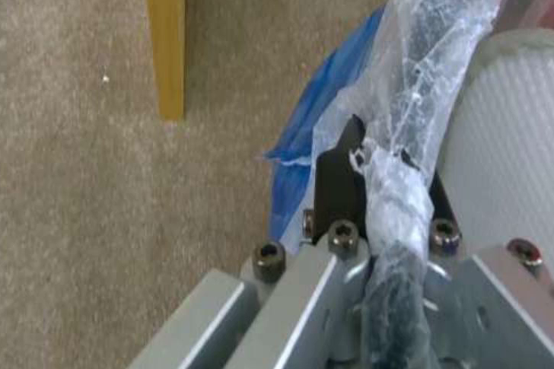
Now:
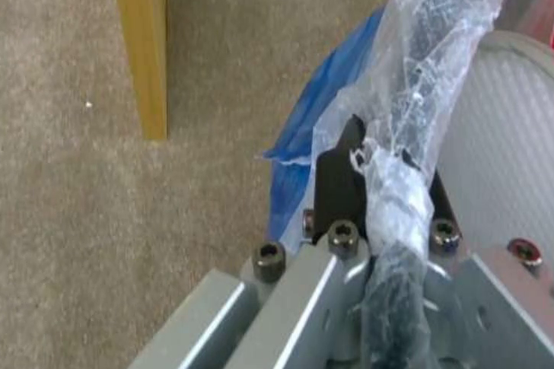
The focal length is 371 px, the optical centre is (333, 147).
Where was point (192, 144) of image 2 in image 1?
[209, 127]
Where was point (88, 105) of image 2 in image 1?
[105, 79]
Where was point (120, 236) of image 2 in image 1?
[133, 215]
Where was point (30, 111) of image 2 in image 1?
[46, 81]
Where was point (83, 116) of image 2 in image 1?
[100, 89]
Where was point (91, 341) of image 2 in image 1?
[102, 320]
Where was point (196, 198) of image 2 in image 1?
[211, 182]
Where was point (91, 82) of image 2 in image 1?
[109, 56]
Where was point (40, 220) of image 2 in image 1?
[54, 192]
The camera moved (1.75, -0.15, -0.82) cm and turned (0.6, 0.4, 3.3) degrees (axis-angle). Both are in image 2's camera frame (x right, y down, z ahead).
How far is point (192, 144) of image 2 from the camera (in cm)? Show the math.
Match in image 1: (209, 127)
Lens distortion: small
Without the rotation = (209, 127) rotated by (-0.6, -0.4, -3.3) degrees = (205, 138)
Parallax in x = 205 - 192 = 13 px
Pixels from centre = 205 - 333 = -128 px
Depth = (focal length * move right - pixels from centre * move ahead) / parallax = (371 * 1.75 - (-128) * (-0.82)) / 13 = (649.25 - 104.96) / 13 = 544.29 / 13 = 41.9 cm
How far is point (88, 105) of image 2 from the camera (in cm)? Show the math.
Match in image 1: (105, 79)
Lens distortion: small, but non-square pixels can throw off triangulation
Estimated depth: about 41.0 cm
